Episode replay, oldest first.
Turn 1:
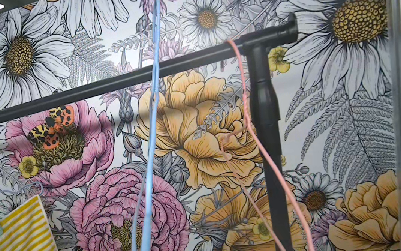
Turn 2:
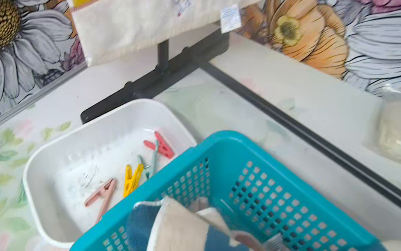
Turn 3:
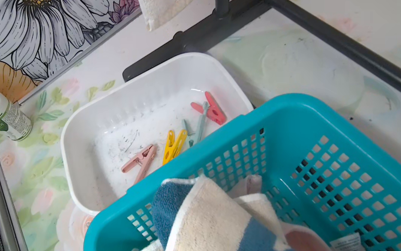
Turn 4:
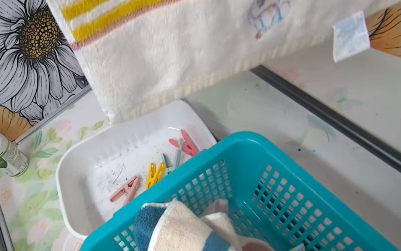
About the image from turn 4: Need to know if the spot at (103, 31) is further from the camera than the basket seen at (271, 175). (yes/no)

no

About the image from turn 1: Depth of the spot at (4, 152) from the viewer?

605 millimetres

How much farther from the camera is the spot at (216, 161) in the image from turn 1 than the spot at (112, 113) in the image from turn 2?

297 millimetres

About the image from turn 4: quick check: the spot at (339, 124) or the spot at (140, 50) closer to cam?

the spot at (140, 50)

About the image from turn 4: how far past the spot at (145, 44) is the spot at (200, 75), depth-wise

38 millimetres

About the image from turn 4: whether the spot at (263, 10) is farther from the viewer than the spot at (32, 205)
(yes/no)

no

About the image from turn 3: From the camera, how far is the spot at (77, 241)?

314 millimetres

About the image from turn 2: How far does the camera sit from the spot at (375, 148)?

497 millimetres

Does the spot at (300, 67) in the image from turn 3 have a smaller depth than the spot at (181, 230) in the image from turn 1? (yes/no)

yes

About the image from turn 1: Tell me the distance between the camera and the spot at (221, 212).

715 millimetres

